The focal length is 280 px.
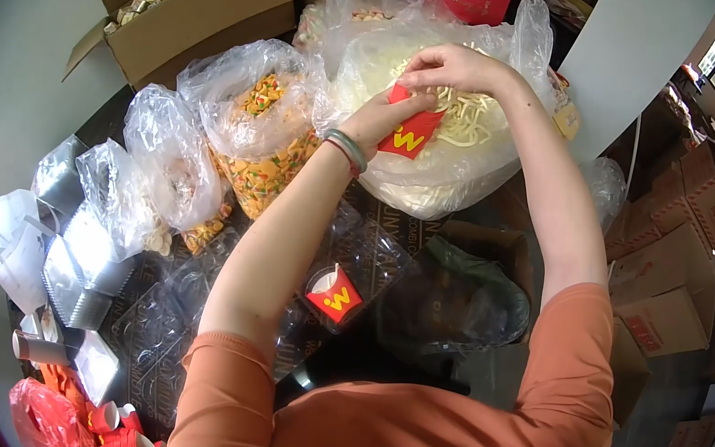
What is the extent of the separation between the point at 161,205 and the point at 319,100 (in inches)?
16.20

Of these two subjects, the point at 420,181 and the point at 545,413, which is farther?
the point at 420,181

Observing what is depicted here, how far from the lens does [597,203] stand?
957 mm

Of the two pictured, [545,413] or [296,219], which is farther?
[296,219]

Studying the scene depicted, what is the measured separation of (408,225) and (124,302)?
0.684 metres

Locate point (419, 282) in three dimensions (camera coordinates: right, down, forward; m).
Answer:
(0.208, 0.199, 0.926)

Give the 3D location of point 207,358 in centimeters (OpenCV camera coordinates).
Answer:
(-12.7, 11.4, 19.3)

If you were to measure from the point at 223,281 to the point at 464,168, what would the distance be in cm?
32.2

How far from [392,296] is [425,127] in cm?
67.9

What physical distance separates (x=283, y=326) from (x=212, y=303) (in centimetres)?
25.5

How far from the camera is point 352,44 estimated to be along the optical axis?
1.294 feet

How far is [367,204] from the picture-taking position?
22.71 inches

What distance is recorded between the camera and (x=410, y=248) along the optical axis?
54.7 cm

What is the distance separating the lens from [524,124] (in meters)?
0.241

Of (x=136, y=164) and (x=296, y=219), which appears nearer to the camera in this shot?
(x=296, y=219)

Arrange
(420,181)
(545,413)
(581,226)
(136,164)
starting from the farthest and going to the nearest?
(136,164) > (420,181) > (581,226) > (545,413)

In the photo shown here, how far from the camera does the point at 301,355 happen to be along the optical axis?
18.39 inches

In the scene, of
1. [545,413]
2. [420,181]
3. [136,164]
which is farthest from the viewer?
[136,164]

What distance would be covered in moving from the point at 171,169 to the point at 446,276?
75.5 centimetres

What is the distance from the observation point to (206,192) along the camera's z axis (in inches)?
17.48

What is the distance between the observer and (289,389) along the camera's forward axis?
1.947ft

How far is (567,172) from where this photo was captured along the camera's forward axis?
0.217m

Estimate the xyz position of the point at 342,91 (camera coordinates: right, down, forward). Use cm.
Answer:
(-2.5, -20.3, 40.0)
